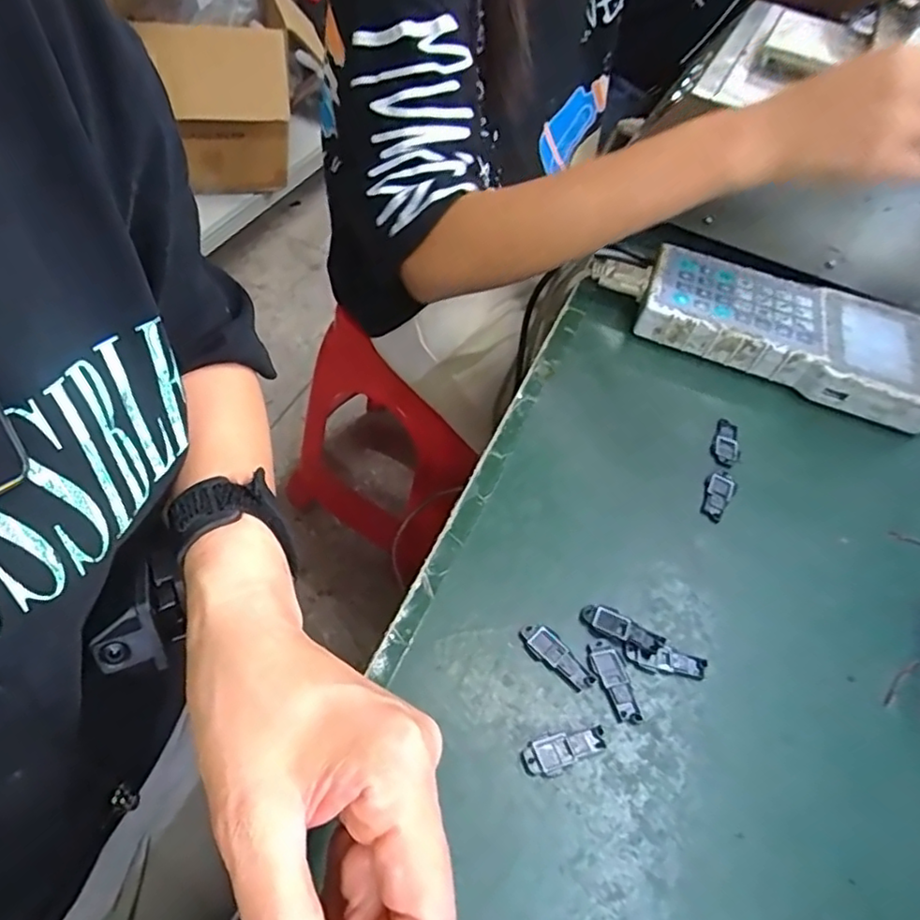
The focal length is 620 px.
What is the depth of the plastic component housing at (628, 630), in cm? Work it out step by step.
Endpoints: (581, 609), (657, 651)
True size: about 4.5 cm
Apparent size = sqrt((657 - 581)^2 + (651 - 609)^2) = 87 px
Depth = focal length * true size / apparent size = 620 * 4.5 / 87 = 32.1 cm
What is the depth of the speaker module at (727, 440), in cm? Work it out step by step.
Endpoints: (728, 420), (719, 466)
True size: about 3.1 cm
Apparent size = sqrt((728 - 719)^2 + (466 - 420)^2) = 47 px
Depth = focal length * true size / apparent size = 620 * 3.1 / 47 = 40.9 cm
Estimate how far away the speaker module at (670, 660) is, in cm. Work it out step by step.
Endpoints: (624, 654), (706, 666)
True size: about 4.2 cm
Apparent size = sqrt((706 - 624)^2 + (666 - 654)^2) = 83 px
Depth = focal length * true size / apparent size = 620 * 4.2 / 83 = 31.4 cm
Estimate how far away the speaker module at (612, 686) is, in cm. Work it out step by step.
Endpoints: (596, 641), (637, 723)
True size: about 4.5 cm
Apparent size = sqrt((637 - 596)^2 + (723 - 641)^2) = 92 px
Depth = focal length * true size / apparent size = 620 * 4.5 / 92 = 30.3 cm
